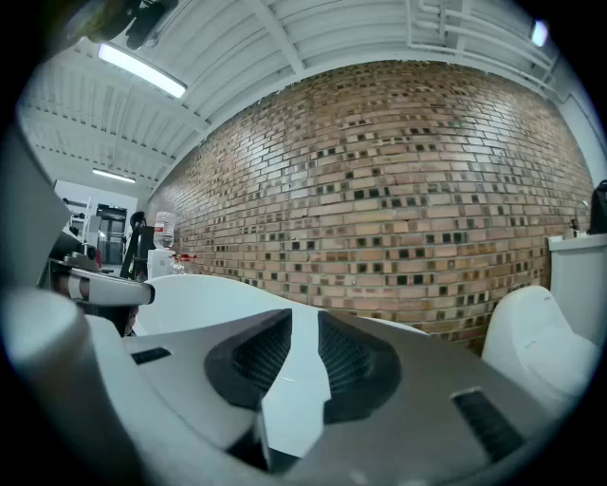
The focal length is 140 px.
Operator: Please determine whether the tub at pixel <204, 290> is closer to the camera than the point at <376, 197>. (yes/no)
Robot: No
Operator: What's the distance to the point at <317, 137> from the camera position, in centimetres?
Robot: About 78.9 cm
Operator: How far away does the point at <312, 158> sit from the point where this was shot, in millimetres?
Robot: About 788 mm
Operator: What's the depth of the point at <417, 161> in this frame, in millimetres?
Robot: About 551 mm
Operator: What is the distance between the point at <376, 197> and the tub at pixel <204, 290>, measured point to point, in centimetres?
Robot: About 108.7 cm
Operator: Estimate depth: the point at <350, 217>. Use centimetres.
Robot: About 67.5 cm
